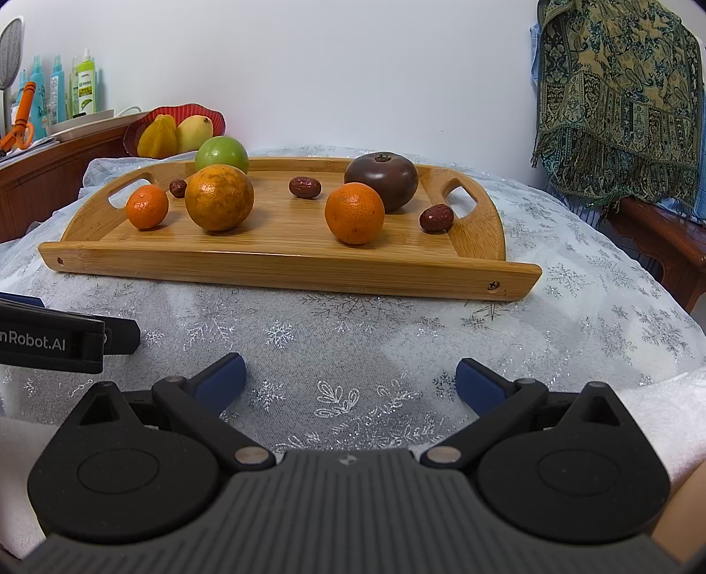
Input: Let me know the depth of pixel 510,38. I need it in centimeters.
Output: 53.4
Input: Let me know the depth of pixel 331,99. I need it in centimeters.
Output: 65.2
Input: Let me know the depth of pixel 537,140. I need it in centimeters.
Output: 61.2
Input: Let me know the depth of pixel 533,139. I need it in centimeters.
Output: 65.9
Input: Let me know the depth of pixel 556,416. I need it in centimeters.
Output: 7.5
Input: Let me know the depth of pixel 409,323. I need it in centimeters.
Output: 18.0
